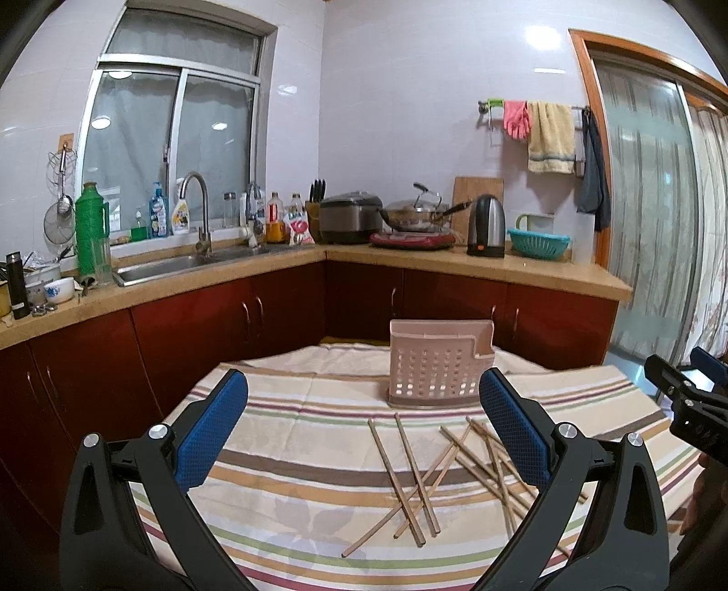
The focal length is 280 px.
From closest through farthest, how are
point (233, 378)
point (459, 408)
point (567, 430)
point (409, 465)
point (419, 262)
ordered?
point (567, 430) → point (233, 378) → point (409, 465) → point (459, 408) → point (419, 262)

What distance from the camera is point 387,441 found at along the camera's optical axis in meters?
0.389

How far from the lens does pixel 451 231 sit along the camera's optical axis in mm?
1245

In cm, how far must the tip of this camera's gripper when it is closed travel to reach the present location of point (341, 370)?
50.6

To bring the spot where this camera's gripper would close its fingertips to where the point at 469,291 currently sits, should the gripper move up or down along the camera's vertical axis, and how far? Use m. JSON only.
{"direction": "up", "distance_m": 0.041}

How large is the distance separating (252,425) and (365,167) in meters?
1.547

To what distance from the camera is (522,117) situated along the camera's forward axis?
0.931 metres

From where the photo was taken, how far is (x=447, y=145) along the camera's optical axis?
4.202 feet

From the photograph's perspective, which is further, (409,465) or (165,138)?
(165,138)

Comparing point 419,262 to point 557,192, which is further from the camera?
point 557,192

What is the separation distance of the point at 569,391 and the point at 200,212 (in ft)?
5.214

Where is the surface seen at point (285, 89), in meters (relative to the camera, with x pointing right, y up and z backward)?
(-0.512, 1.313, -1.402)

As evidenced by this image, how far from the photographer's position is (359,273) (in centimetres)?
107.3

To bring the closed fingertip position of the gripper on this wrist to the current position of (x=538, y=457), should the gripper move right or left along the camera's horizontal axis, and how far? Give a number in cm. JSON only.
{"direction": "right", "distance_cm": 5.3}

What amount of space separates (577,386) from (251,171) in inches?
71.61

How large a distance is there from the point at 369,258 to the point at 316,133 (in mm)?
1243

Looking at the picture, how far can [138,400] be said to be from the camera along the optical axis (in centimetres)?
55.4

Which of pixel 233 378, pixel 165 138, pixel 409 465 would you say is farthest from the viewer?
pixel 165 138

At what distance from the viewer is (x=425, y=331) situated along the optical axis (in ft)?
1.587

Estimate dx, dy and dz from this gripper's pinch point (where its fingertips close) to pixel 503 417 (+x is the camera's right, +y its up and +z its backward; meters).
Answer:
(0.052, -0.012, 0.042)

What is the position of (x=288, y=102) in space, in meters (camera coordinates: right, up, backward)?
(-0.491, 1.223, -1.452)

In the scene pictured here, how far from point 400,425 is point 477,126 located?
139.6 cm

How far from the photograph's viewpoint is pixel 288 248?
116.1cm

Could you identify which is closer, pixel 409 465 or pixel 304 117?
pixel 409 465

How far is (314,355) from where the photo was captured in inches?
26.97

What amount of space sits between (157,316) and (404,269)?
0.794 meters

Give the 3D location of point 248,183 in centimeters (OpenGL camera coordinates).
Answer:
(-72.0, 67.4, -153.1)
